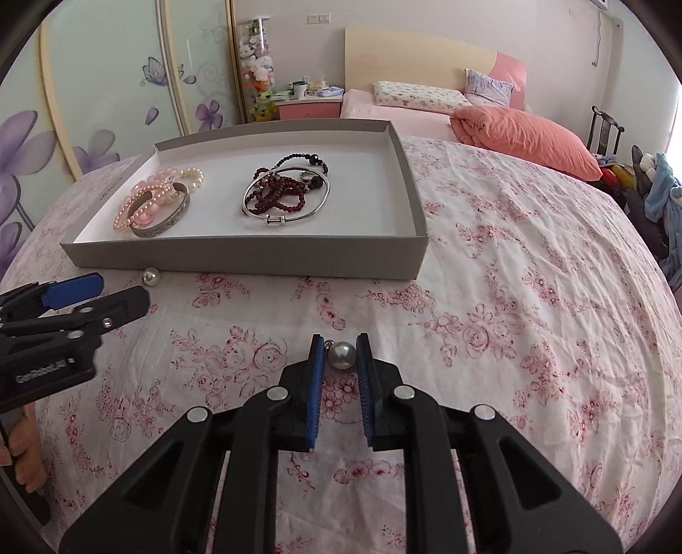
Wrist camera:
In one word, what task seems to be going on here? Sorting
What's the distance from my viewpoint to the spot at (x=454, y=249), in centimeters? 17.3 cm
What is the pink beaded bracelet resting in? The pink beaded bracelet is in the shallow grey-edged tray with a white inside.
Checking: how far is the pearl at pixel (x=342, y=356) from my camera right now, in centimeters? 11.8 cm
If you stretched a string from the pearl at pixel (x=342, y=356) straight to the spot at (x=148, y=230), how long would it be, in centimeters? 19.1 cm
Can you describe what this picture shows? A black gripper holds a small shiny bead over a floral cloth, with a shallow tray of jewelry, a second gripper and a bed beyond.
